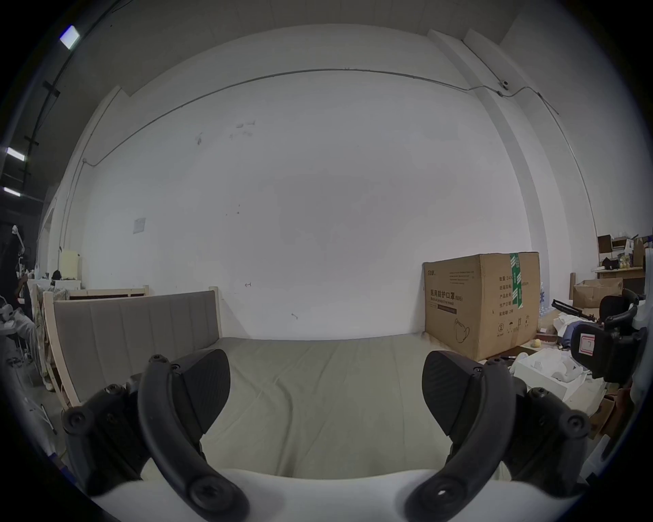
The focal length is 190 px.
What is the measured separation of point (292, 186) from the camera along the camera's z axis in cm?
136.2

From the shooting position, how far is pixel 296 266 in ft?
4.316

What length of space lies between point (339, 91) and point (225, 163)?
1314mm

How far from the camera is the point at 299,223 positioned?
1.338 meters

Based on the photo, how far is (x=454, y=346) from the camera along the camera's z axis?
840 millimetres

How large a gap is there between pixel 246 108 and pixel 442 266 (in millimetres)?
2246

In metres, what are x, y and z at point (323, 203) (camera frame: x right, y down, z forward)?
(-0.026, -0.417, 1.343)

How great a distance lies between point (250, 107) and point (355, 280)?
1950 millimetres

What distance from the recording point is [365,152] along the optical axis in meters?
1.364

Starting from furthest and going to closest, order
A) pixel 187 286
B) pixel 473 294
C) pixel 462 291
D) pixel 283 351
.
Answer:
pixel 187 286
pixel 283 351
pixel 462 291
pixel 473 294

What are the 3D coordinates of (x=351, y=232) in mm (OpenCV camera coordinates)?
(168, -206, 1322)

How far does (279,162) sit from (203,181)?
0.719m

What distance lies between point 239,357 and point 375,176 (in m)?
1.510

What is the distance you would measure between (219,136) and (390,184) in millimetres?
1656

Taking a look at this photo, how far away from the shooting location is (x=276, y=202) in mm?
1356

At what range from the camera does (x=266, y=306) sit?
1300 mm

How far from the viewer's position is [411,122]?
1.375 metres

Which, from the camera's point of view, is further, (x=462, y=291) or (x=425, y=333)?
(x=425, y=333)

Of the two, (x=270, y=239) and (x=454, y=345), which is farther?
(x=270, y=239)

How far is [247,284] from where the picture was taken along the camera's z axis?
1.316 m

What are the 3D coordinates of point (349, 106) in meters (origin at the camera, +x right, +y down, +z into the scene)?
(0.209, -1.447, 1.408)

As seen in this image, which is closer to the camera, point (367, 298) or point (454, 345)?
point (454, 345)

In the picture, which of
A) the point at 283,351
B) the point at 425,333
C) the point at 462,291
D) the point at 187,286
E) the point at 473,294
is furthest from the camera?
the point at 187,286
